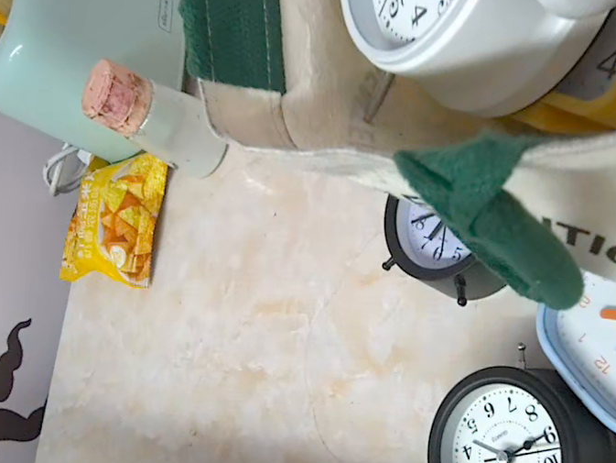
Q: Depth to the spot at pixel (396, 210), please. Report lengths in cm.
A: 38.4 cm
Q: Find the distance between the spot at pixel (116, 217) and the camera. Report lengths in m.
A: 0.651 m
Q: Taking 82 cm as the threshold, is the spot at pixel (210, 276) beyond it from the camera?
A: no
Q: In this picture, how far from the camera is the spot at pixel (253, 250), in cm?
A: 54.0 cm
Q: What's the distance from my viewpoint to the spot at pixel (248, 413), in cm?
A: 48.7 cm
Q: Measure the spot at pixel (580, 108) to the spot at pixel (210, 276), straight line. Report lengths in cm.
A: 40.9 cm
